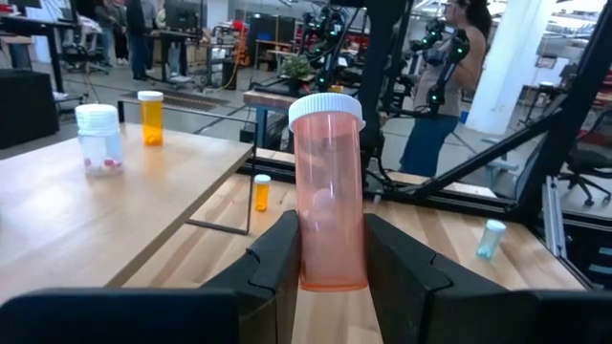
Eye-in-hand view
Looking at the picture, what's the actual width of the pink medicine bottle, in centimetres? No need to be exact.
My estimate is 2cm.
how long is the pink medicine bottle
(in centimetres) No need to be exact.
Looks like 6cm.
